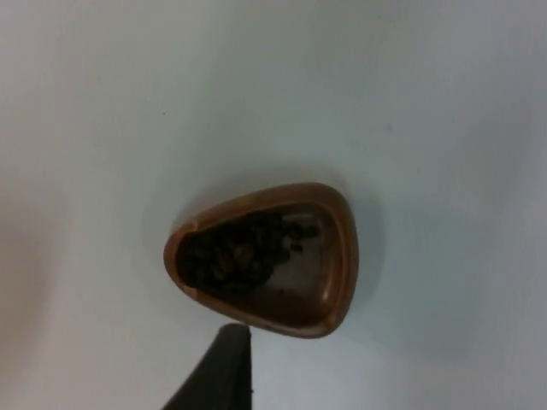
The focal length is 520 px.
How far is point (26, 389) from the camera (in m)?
0.281
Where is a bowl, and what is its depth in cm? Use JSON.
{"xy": [304, 299], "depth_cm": 26.7}
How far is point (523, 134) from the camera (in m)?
0.268
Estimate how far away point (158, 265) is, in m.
0.276
